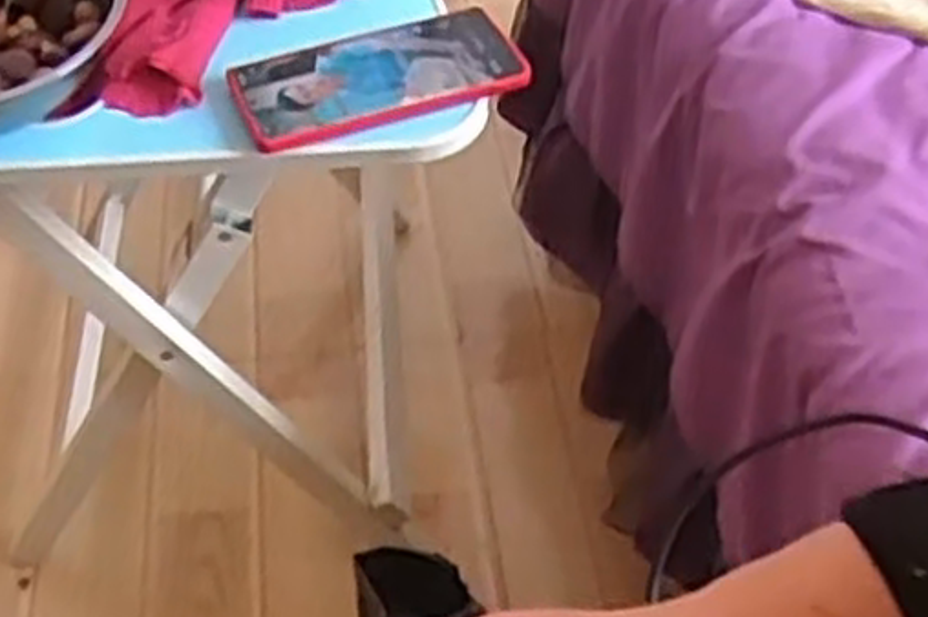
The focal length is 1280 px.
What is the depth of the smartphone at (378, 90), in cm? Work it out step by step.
Edges: (240, 119), (516, 46)
Actual size parallel to the image plane ~ 17.0 cm
Size in the image = sqrt((516 - 240)**2 + (119 - 46)**2) = 285 px
Depth = focal length * actual size / size in the image = 1280 * 17.0 / 285 = 76.4 cm
